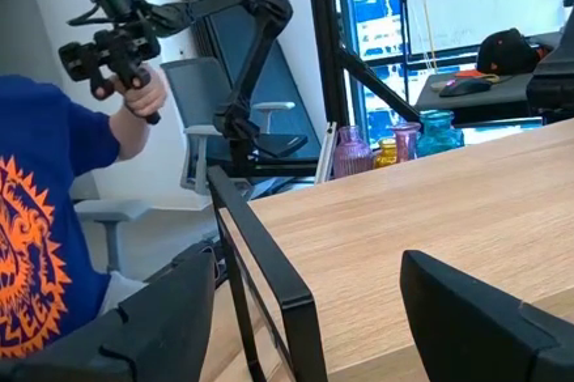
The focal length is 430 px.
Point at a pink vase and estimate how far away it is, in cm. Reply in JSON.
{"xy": [353, 152], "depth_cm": 63.6}
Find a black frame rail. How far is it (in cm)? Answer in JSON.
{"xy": [301, 352], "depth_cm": 13.3}
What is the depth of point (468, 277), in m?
0.087
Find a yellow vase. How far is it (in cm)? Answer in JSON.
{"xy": [385, 152], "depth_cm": 60.9}
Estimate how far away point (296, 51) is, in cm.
349.8
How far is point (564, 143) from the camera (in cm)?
31.6
